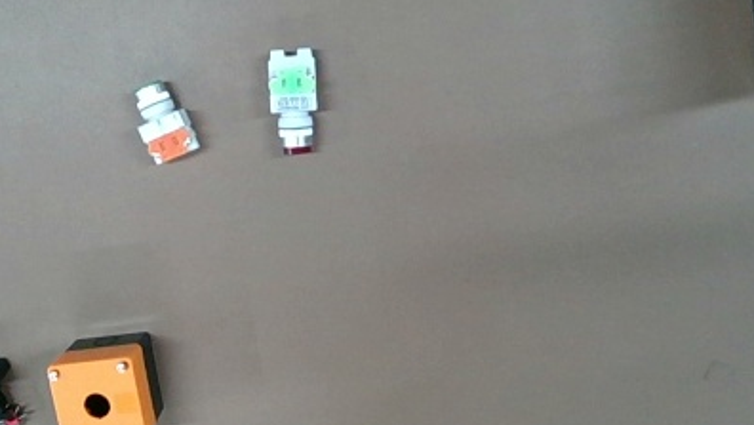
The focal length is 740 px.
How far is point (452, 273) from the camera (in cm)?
63.3
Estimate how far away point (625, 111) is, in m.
0.603
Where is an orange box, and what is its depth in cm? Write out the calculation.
Location: (103, 382)
Endpoints: (54, 401), (159, 384)
Size in pixels = sqrt((159 - 54)^2 + (401 - 384)^2) = 106 px
Real size ≈ 8.7 cm
Distance from the camera = focal length * real size / size in pixels = 740 * 8.7 / 106 = 60.7 cm
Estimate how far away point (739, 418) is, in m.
0.648
